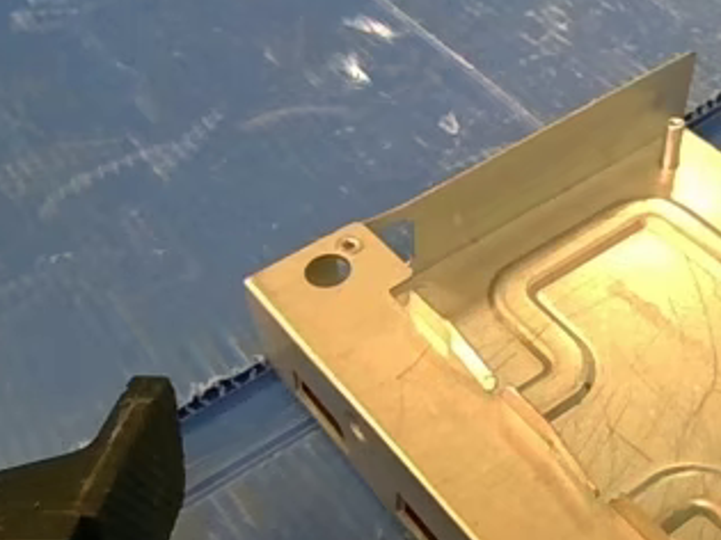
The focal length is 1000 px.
**I need to know: is the spot at pixel (56, 266) over 50 centimetres from the camera? True or false?**
false

**I need to know: is the spot at pixel (21, 538) over 6 centimetres from the camera? True or false?**
true

**I need to know: is the spot at pixel (509, 83) over 40 centimetres from the camera? True or false?**
false

